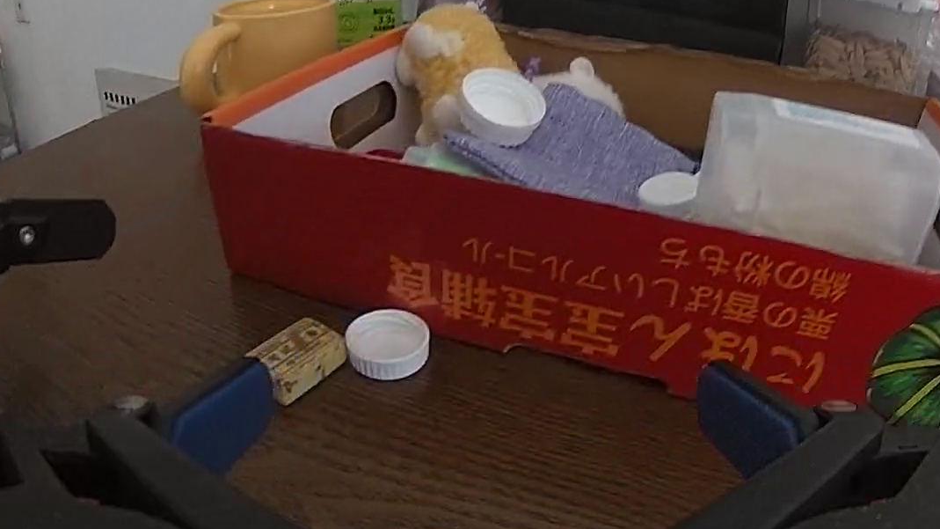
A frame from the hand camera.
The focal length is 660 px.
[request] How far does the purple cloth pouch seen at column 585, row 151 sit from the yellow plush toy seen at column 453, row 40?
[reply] Just about 9.3 centimetres.
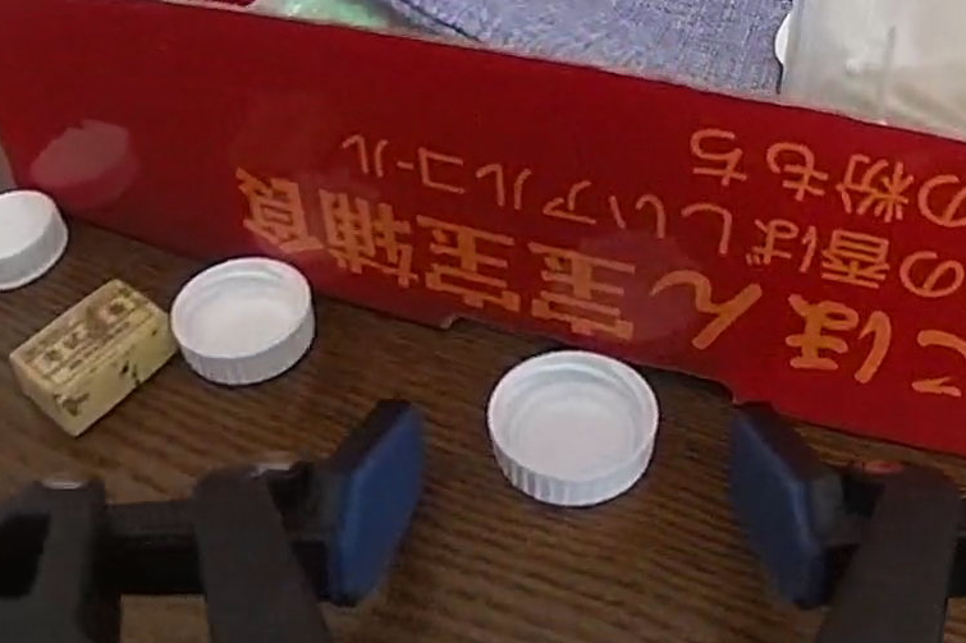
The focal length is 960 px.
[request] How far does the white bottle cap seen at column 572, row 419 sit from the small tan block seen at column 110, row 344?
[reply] Just about 9.4 centimetres.
